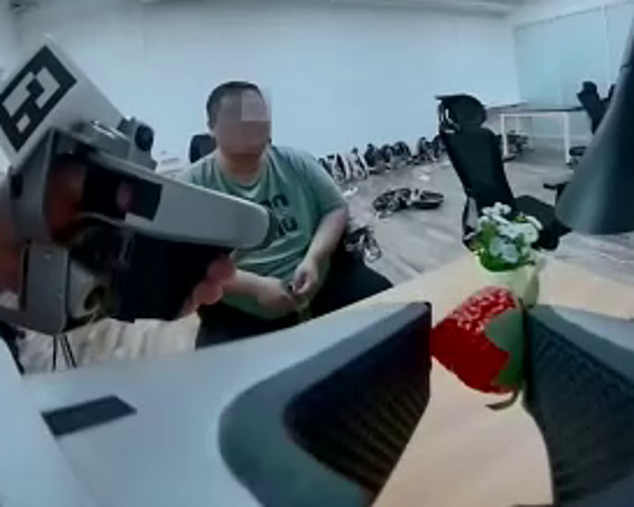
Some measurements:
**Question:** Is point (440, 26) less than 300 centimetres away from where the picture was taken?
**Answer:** no

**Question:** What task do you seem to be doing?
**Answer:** Gripping a strawberry over a table

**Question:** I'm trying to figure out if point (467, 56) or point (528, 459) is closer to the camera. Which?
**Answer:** point (528, 459)

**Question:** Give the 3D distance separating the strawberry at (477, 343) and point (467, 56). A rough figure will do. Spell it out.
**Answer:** six hundred fifty-two centimetres

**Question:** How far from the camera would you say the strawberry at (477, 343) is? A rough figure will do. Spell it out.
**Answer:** ten centimetres

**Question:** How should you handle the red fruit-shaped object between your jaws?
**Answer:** Grip it gently but firmly so that it isn't squashed and doesn't slip out.

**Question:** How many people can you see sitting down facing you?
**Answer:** There is one person sitting facing you.

